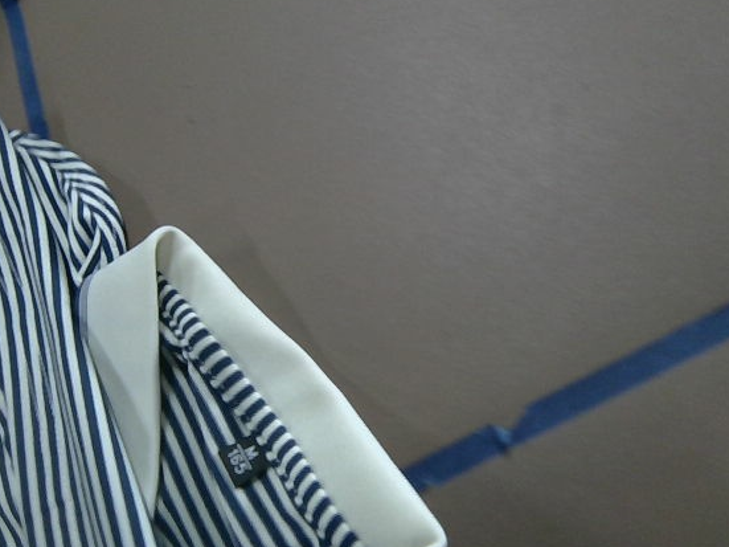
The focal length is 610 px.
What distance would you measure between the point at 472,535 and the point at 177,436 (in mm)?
100

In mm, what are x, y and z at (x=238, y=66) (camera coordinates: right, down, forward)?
(-59, -97, 288)

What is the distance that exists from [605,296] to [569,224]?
0.094 feet

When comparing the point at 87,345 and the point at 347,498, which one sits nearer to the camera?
the point at 347,498

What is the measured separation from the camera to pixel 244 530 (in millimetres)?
186

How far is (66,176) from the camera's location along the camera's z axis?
0.882ft

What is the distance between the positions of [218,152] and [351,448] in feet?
0.501

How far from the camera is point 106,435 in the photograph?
0.645 ft

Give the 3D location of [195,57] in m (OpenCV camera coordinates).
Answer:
(-0.082, -0.105, 0.298)

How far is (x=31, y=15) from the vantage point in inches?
13.69

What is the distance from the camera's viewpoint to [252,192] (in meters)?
0.257

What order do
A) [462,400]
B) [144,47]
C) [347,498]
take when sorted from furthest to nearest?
[144,47]
[462,400]
[347,498]

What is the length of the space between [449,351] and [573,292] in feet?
0.150

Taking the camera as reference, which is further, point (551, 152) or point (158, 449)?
point (551, 152)

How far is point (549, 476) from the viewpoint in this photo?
7.19 inches

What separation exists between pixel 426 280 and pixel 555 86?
0.299 feet

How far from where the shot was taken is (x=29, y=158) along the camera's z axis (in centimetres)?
27.3

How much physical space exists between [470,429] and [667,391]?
60 millimetres

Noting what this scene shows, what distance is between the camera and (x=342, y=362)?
0.217 meters

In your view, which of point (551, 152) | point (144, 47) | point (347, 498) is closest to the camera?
point (347, 498)

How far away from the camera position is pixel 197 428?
0.661 ft

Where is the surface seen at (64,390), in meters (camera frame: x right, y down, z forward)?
(-0.104, 0.040, 0.210)

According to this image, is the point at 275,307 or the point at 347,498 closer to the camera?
the point at 347,498
